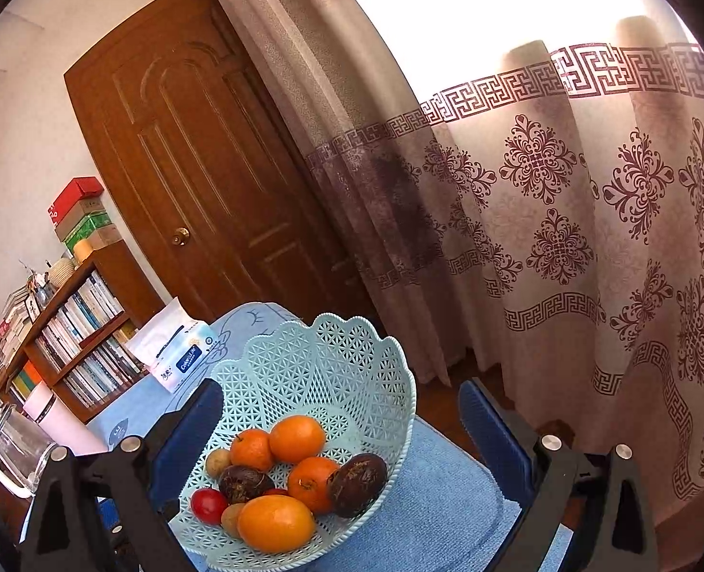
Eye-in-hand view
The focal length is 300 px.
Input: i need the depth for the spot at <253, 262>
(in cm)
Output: Close to 115 centimeters.
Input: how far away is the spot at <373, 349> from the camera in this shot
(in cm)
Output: It's roughly 21 centimeters from the lens.
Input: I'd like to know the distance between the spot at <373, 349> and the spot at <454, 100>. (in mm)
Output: The distance is about 358 millimeters.
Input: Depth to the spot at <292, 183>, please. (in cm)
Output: 109 centimeters or so.
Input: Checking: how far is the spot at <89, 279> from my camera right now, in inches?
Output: Its depth is about 33 inches.
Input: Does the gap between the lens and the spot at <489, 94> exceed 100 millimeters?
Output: Yes.
